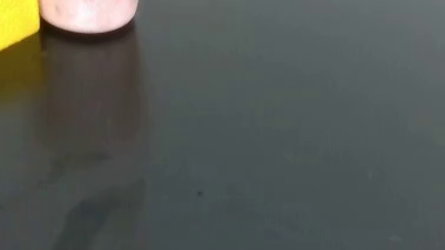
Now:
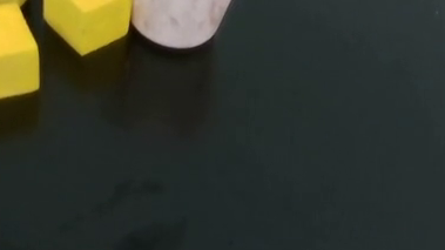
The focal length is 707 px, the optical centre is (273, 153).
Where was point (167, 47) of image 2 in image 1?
[85, 33]
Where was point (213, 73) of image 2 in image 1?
[142, 48]
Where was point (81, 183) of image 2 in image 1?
[13, 162]
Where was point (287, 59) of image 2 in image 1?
[218, 27]
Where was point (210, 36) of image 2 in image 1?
[130, 17]
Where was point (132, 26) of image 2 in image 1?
[42, 18]
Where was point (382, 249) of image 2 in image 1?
[369, 171]
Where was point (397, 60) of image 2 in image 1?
[333, 13]
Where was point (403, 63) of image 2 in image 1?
[340, 15]
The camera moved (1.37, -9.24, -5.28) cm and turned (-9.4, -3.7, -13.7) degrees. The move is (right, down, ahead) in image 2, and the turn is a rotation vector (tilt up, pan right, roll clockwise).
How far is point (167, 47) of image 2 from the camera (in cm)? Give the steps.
In image 1: (85, 33)
Lens distortion: small
Corrected for the turn = (85, 33) rotated by (9.4, 3.7, 13.7) degrees = (174, -125)
Shift in y = -125 − 47 = -172 px
Pixels from centre = -125 − 153 = -278 px
Depth = (focal length × move down − pixels from centre × move ahead) / shift = (707 × (-9.24) − (-278) × (-5.28)) / (-172) = (-6532.68 − 1467.84) / (-172) = -8000.52 / (-172) = 46.5 cm
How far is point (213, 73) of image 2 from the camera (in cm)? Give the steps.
In image 1: (142, 48)
Lens distortion: small
Corrected for the turn = (142, 48) rotated by (9.4, 3.7, 13.7) degrees = (227, -96)
Shift in y = -96 − 73 = -169 px
Pixels from centre = -96 − 153 = -249 px
Depth = (focal length × move down − pixels from centre × move ahead) / shift = (707 × (-9.24) − (-249) × (-5.28)) / (-169) = (-6532.68 − 1314.72) / (-169) = -7847.4 / (-169) = 46.4 cm
